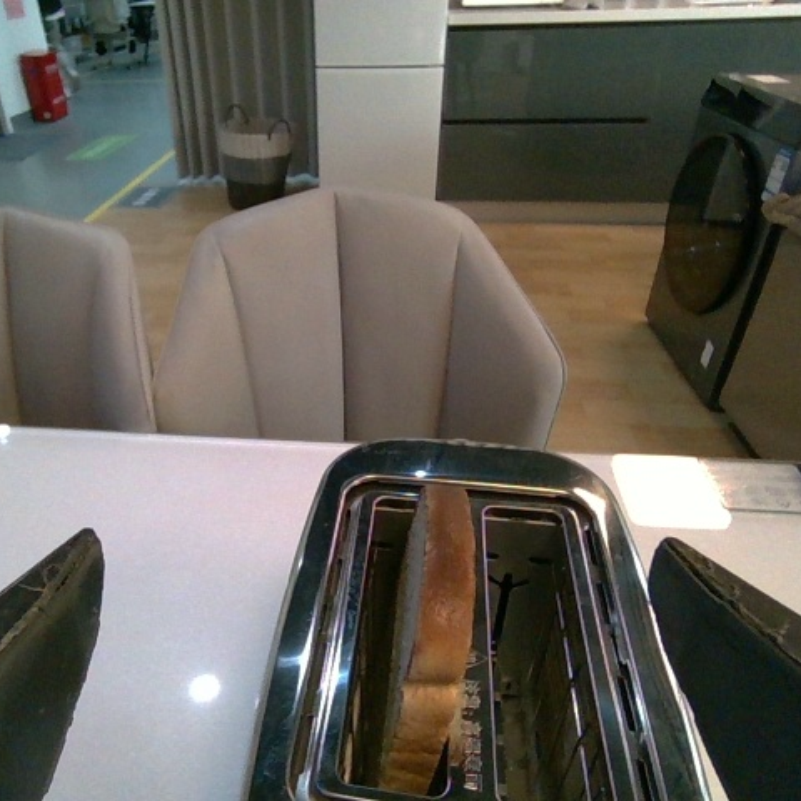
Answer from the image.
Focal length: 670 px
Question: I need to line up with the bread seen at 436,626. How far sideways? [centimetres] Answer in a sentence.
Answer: The arm's lateral step to align the jaws with the bread seen at 436,626 is 3.0 cm right.

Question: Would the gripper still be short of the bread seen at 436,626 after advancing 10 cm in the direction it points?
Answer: no

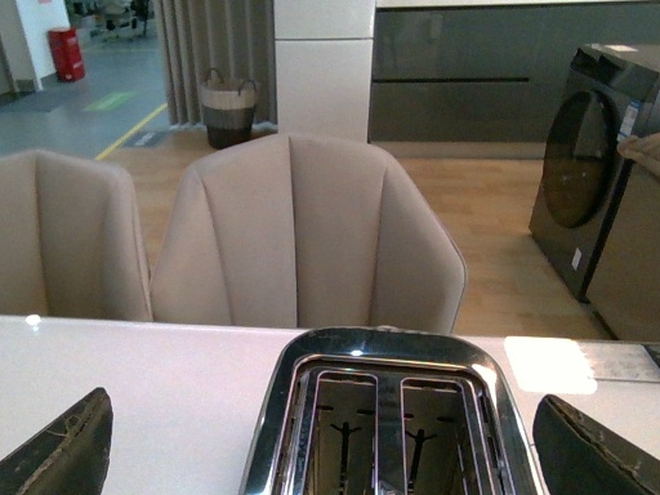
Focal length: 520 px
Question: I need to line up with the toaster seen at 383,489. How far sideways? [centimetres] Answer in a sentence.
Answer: The arm's lateral step to align the jaws with the toaster seen at 383,489 is 4.4 cm right.

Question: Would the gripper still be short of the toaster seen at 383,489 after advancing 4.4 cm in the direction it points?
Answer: yes

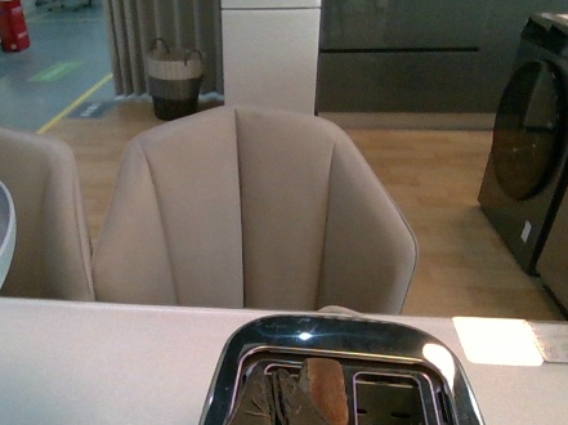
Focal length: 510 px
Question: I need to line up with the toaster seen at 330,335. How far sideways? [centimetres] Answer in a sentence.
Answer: The arm's lateral step to align the jaws with the toaster seen at 330,335 is 5.8 cm right.

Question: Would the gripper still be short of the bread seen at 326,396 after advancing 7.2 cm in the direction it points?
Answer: yes

